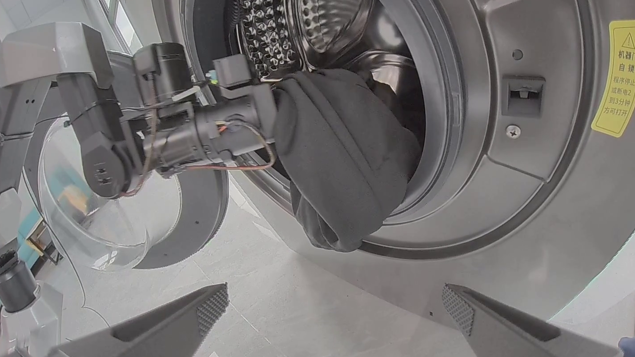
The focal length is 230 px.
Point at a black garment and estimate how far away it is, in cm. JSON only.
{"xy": [342, 158], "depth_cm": 16.9}
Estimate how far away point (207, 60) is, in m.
0.261
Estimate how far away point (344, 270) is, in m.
0.465
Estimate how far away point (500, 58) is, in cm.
8.9
